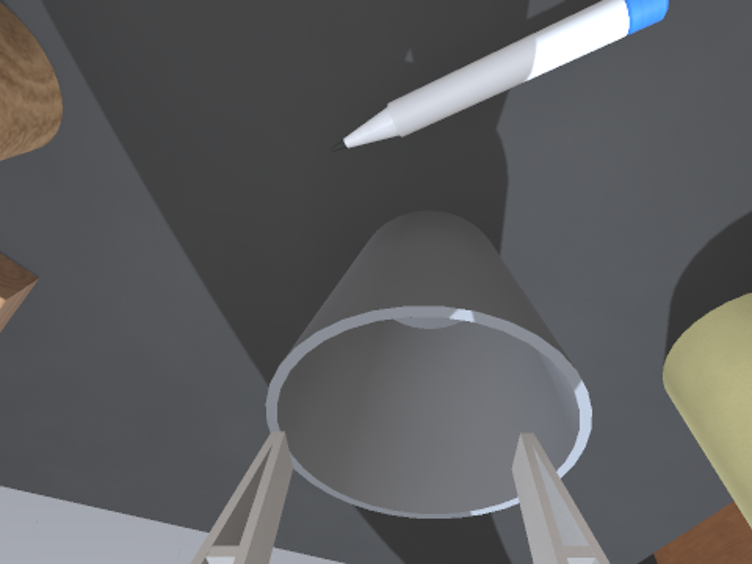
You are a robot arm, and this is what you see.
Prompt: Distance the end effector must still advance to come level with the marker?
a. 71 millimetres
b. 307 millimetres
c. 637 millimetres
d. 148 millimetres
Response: a

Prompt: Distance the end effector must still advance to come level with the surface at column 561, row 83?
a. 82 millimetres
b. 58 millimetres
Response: a

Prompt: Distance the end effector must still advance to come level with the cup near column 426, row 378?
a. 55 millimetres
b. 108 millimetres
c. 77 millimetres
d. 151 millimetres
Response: a

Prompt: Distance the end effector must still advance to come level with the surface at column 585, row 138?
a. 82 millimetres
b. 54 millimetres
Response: a

